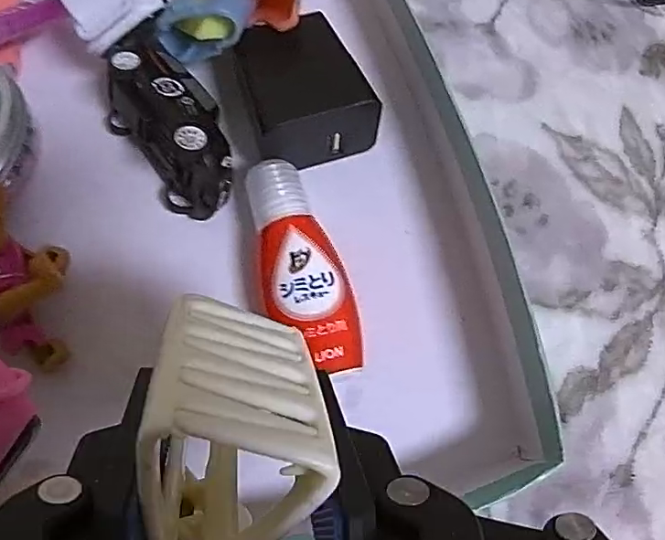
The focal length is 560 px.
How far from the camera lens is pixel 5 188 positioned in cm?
17.8

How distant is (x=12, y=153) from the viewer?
17.6 cm

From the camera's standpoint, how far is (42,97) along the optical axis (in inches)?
8.36

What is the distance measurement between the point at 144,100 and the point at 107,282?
66mm

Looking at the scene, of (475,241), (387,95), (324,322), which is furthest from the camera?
(387,95)

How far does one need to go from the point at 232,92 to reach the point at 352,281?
0.09 meters

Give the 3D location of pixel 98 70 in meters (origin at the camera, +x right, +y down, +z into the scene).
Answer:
(-0.099, -0.087, 0.218)

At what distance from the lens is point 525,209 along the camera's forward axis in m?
0.21

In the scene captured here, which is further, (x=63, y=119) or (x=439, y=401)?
(x=63, y=119)

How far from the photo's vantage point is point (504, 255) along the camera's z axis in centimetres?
17.1

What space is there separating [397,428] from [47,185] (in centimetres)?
15.9

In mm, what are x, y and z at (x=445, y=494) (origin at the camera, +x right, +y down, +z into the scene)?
(19, 36, 85)

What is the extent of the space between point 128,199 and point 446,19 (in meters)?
0.16

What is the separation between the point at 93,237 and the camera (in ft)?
0.63

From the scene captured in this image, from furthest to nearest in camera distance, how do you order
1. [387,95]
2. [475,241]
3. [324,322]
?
1. [387,95]
2. [475,241]
3. [324,322]

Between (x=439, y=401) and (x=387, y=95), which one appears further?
(x=387, y=95)

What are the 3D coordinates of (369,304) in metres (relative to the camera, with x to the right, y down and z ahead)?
(0.012, 0.012, 0.191)

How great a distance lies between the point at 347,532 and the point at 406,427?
10.2 centimetres

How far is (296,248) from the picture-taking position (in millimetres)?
173

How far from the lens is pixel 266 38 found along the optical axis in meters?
0.19

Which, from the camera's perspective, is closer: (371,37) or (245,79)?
(245,79)

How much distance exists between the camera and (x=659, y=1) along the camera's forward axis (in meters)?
0.26

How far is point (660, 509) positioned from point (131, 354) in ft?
0.67
